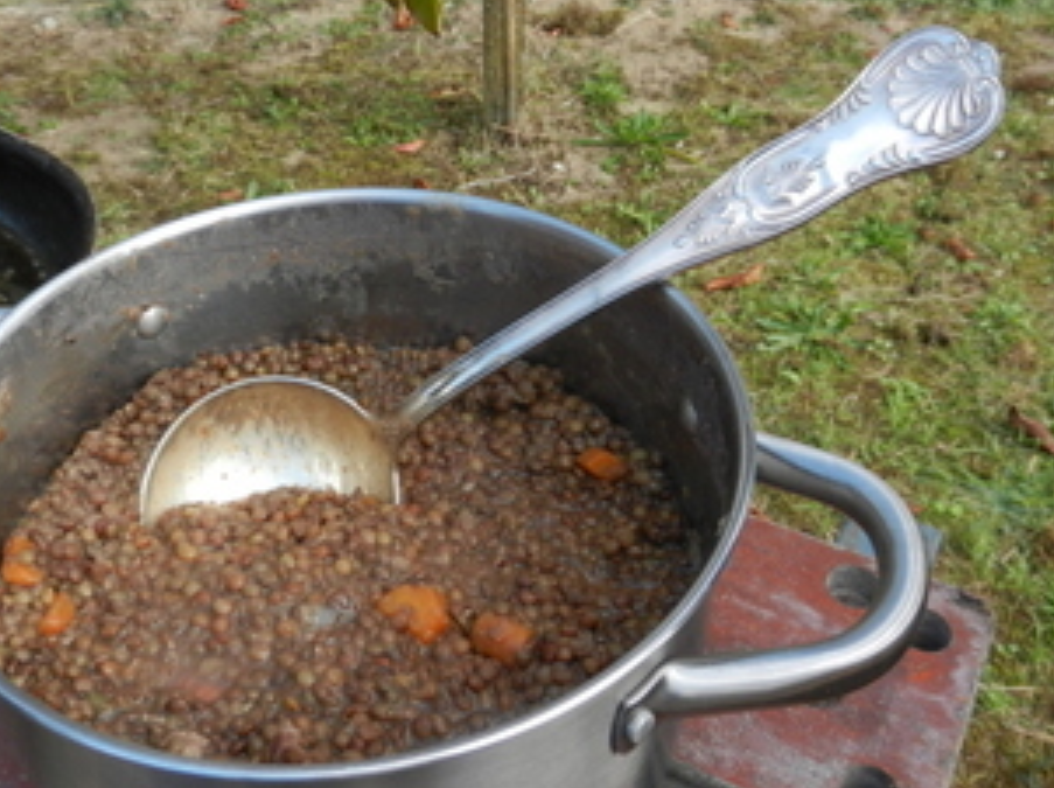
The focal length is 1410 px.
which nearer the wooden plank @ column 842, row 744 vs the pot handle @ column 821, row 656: The pot handle.
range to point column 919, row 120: 50.1 cm.
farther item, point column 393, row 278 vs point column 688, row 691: Point column 393, row 278.
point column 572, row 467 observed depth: 54.9 cm.
